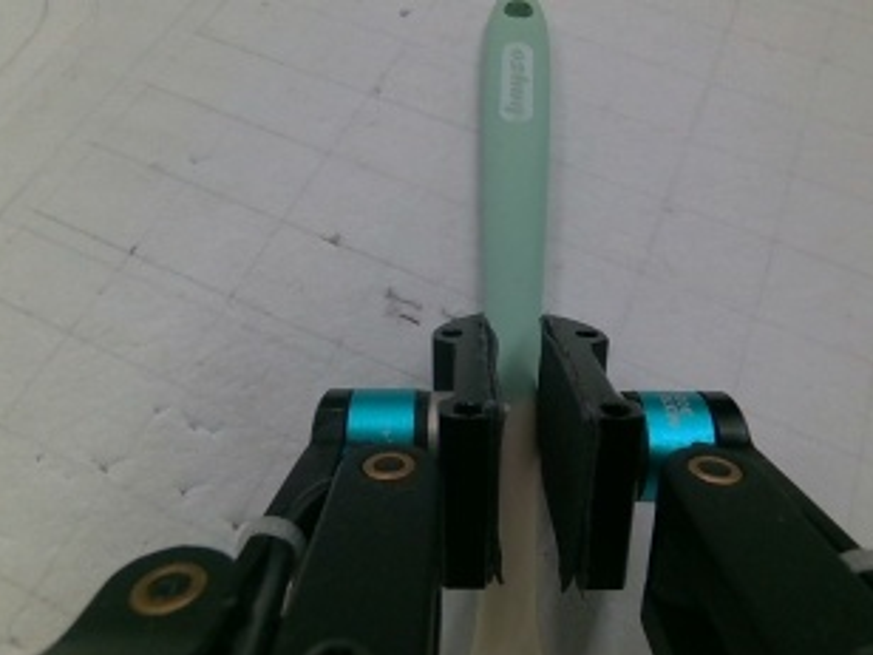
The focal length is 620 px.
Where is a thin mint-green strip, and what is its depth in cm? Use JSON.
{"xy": [514, 97], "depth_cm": 14.2}
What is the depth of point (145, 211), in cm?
13.0
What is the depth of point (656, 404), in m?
0.077
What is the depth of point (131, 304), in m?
0.121
